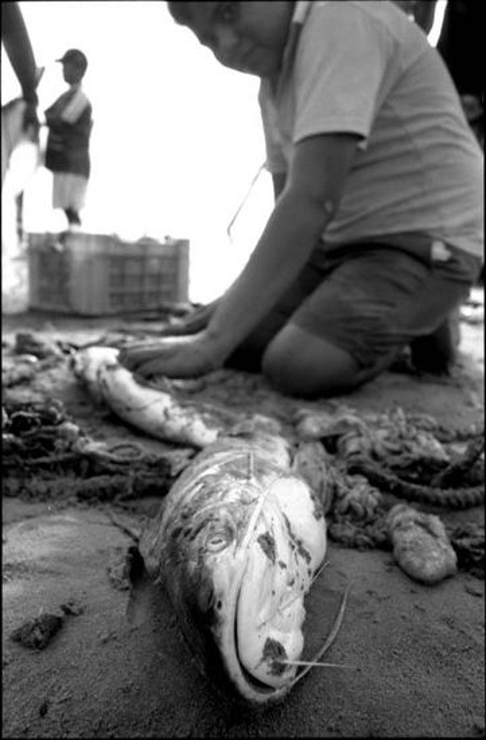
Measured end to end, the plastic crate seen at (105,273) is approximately 0.49 meters.
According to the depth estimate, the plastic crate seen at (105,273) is 2.56 meters from the camera.
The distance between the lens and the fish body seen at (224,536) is 0.88 meters.
